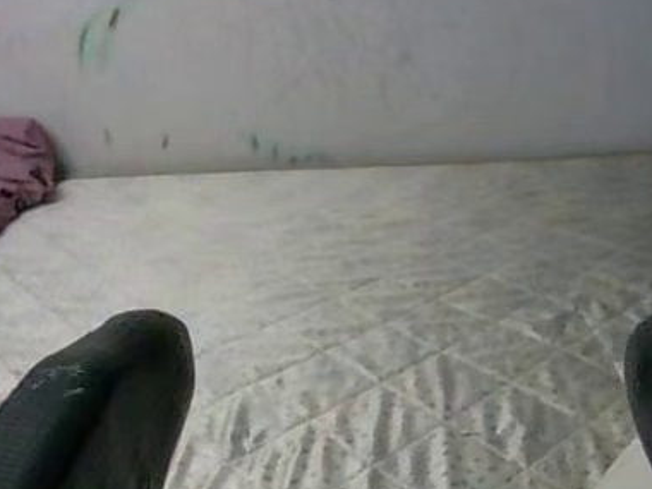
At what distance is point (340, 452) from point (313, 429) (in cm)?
4.4

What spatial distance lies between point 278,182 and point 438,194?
0.30 meters

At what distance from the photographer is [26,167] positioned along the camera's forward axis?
50.97 inches

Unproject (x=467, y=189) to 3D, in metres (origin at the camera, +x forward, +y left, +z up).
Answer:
(1.168, -0.237, 0.091)

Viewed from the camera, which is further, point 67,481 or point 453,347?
point 453,347

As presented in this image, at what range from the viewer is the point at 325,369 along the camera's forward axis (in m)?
0.74

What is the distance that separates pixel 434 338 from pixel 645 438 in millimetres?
690

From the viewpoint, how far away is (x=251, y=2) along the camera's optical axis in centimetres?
125.3

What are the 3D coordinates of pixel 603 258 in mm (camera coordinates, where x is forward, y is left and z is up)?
(911, -369, -18)

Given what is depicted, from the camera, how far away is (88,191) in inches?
51.86

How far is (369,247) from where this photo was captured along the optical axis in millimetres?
1003

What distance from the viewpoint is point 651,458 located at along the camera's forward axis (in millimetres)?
94

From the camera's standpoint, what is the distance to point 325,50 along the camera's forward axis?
1267 mm

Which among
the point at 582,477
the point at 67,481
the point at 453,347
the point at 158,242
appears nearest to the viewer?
the point at 67,481

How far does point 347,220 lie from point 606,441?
0.59 meters

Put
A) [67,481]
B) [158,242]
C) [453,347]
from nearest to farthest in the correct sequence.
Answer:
[67,481] < [453,347] < [158,242]

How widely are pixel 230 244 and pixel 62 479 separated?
1002mm

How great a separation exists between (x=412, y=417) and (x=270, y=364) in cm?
17.9

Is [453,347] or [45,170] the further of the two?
[45,170]

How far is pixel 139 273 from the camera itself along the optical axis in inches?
39.17

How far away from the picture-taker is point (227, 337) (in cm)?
82.0

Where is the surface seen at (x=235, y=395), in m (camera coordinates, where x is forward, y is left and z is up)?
(0.715, 0.092, -0.155)

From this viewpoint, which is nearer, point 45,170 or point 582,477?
point 582,477
